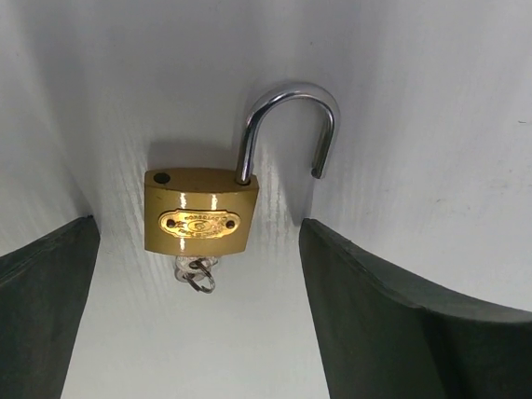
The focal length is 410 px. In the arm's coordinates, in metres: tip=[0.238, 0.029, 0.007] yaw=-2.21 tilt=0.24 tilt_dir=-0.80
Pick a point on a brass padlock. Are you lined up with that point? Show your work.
Brass padlock: pixel (199, 199)
Where the gripper would land: (199, 224)
Offset right in the image ≈ 0.001 m
Offset up in the image ≈ 0.022 m
Image right, in the arm's axes = (cos(yaw), sin(yaw)) = (cos(-2.21), sin(-2.21)) = (-0.597, -0.803)
Image up, in the arm's axes = (-sin(yaw), cos(yaw)) = (0.803, -0.597)
Move = offset right × image right + offset up × image up = 0.001 × (-0.597, -0.803) + 0.022 × (0.803, -0.597) = (0.017, -0.014) m
Goal = tip + move = (0.238, 0.029) + (0.017, -0.014) = (0.255, 0.015) m
Length of the move = √(0.017² + (-0.014)²) = 0.022 m
Lined up (within 0.02 m)? 0.022 ≥ 0.02, so no
